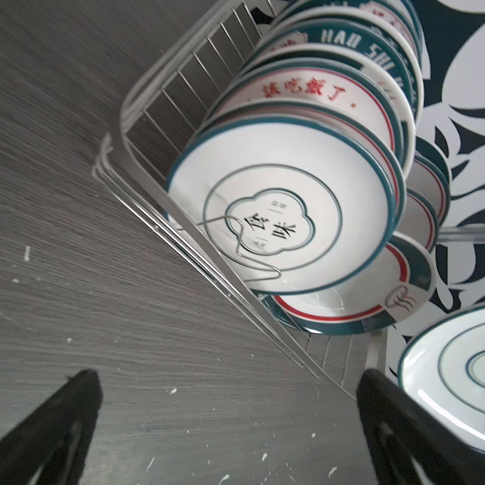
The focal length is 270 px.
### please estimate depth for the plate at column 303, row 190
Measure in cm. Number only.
20.9

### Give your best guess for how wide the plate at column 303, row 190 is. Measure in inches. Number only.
5.6

